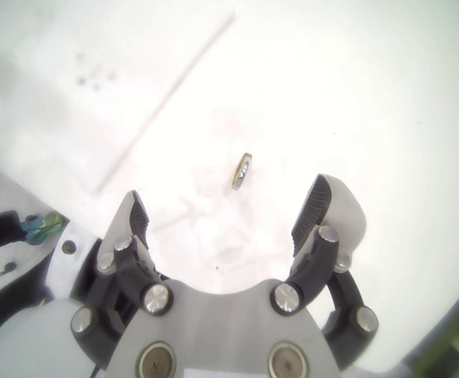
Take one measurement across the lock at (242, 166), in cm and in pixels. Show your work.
True size: about 5.1 cm
Edges: (234, 190), (248, 153)
Size in pixels = sqrt((248 - 234)^2 + (190 - 153)^2) = 40 px
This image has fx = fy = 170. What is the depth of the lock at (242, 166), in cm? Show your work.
Distance = focal length * true size / size in pixels = 170 * 5.1 / 40 = 21.7 cm
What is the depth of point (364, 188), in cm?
22.0
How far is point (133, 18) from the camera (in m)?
0.206
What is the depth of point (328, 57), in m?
0.200
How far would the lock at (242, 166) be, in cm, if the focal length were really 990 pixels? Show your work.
Distance = focal length * true size / size in pixels = 990 * 5.1 / 40 = 126.2 cm
